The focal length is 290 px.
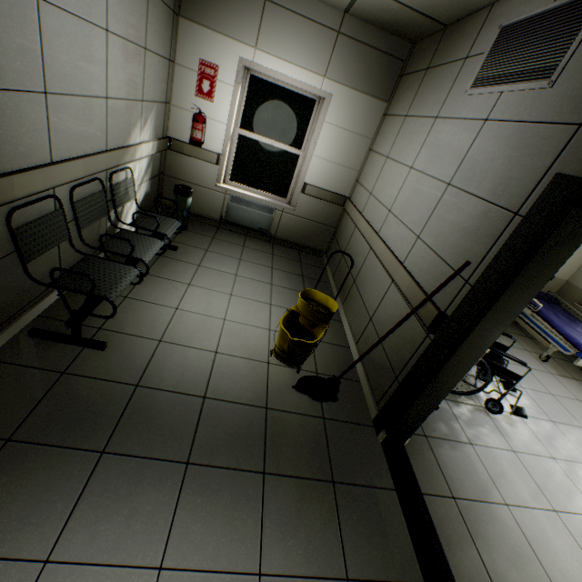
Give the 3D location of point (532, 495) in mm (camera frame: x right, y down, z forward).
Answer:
(2061, 1743, 2484)

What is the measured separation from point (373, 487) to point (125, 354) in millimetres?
2156

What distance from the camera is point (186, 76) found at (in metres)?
4.02

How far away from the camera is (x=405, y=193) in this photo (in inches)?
123

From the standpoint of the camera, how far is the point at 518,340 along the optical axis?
17.0 feet

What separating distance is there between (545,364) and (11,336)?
6765 mm

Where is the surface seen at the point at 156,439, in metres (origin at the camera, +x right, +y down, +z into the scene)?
(-0.88, 0.97, 1.91)

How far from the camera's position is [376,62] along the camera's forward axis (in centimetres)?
402

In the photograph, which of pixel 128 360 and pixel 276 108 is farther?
pixel 276 108

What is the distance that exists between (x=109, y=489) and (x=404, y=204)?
3.32 metres

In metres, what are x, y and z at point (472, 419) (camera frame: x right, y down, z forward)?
(1.90, 1.35, 3.04)

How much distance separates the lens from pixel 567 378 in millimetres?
4539

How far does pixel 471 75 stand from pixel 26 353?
165 inches

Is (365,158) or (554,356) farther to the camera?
(554,356)

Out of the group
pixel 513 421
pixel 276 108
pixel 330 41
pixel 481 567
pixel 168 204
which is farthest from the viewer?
pixel 168 204

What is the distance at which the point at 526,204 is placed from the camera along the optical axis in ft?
5.56

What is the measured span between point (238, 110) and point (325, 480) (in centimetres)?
473

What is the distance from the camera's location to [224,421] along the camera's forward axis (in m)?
2.16

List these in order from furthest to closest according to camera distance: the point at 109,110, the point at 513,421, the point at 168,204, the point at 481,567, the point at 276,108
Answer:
the point at 168,204 → the point at 276,108 → the point at 513,421 → the point at 109,110 → the point at 481,567

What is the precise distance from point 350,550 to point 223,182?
15.8ft

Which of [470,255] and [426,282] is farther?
[426,282]

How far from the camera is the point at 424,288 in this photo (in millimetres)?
2400

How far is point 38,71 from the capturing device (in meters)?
1.84
